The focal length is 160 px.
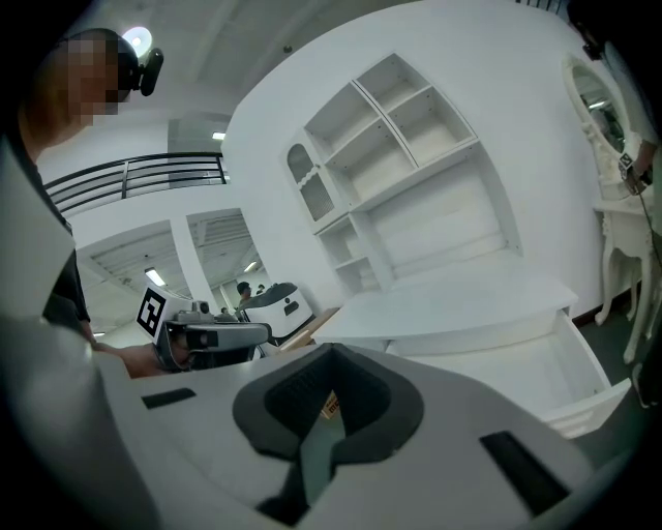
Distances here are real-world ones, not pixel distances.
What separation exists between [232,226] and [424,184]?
9.775 feet

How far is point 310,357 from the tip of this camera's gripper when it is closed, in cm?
2.0

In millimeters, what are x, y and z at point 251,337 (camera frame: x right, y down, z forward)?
(-96, 87, 163)

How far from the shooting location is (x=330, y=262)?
1014 millimetres

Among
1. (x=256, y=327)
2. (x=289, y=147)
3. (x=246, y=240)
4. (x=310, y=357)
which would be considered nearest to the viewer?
(x=310, y=357)

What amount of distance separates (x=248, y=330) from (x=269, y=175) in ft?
5.719

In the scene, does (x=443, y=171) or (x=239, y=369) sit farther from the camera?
(x=443, y=171)

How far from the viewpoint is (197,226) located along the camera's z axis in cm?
188.6

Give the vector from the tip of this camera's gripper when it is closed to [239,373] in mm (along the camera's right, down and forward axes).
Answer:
(-37, -2, -48)

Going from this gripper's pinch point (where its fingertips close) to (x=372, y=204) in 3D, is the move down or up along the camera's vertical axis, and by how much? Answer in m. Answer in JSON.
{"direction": "up", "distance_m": 0.410}

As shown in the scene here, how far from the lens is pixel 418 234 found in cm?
85.4

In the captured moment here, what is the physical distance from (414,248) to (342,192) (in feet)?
1.802

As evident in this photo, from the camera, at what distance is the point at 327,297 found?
148.0cm

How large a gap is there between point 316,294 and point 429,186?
132.4 centimetres

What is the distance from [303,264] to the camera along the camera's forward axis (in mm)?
1538

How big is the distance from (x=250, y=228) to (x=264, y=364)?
2.287 metres

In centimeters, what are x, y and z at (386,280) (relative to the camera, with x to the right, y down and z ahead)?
(31.8, 9.2, 89.8)

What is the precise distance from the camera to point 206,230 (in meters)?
2.141

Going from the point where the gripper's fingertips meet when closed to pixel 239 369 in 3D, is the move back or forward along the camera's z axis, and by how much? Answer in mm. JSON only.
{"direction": "back", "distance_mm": 45}

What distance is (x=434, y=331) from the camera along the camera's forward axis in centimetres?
40.1

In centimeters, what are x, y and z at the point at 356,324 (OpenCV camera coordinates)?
(10.6, 27.2, 67.8)

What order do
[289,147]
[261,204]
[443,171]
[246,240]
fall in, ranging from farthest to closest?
[246,240]
[261,204]
[289,147]
[443,171]

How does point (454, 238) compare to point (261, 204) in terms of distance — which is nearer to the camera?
point (454, 238)

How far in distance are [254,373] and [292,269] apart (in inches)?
65.78

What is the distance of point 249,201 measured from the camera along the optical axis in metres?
1.817

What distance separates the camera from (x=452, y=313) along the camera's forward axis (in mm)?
427

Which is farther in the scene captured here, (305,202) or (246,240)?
(246,240)
